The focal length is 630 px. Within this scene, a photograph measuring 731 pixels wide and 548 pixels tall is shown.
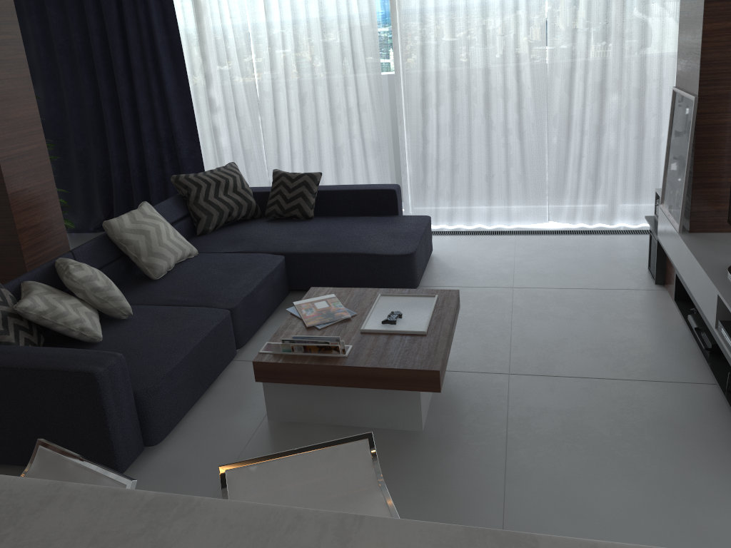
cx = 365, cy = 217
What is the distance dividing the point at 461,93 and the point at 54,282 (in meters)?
3.22

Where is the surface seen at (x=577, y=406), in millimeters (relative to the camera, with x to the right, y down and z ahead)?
(928, 824, 2754)

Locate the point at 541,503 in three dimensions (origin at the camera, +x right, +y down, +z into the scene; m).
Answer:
(0.62, 1.01, 2.22)

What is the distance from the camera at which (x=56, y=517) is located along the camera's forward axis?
1.27 metres

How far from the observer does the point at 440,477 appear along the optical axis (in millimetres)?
2397

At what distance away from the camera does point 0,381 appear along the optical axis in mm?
2509

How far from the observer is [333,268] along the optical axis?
409 centimetres

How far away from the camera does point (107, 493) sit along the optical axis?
52.2 inches

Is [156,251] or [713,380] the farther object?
[156,251]

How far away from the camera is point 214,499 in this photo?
4.21ft

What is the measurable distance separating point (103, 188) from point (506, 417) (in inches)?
183

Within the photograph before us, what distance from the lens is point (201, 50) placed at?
5397 millimetres

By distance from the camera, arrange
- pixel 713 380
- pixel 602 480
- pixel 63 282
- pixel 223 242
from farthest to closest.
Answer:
pixel 223 242, pixel 63 282, pixel 713 380, pixel 602 480

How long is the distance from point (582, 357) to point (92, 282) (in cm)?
248

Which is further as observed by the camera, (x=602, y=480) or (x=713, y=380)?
(x=713, y=380)

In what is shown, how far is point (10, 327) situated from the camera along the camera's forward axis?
2.77 metres

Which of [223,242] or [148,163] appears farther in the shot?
[148,163]

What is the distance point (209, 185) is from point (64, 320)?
1.93 m

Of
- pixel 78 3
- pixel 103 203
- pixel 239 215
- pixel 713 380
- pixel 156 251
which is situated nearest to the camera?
pixel 713 380

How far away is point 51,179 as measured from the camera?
15.3 feet

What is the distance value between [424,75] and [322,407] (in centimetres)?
301

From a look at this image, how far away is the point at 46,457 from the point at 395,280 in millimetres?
2628

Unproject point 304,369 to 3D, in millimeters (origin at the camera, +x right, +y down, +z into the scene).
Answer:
(-255, 636, 2635)
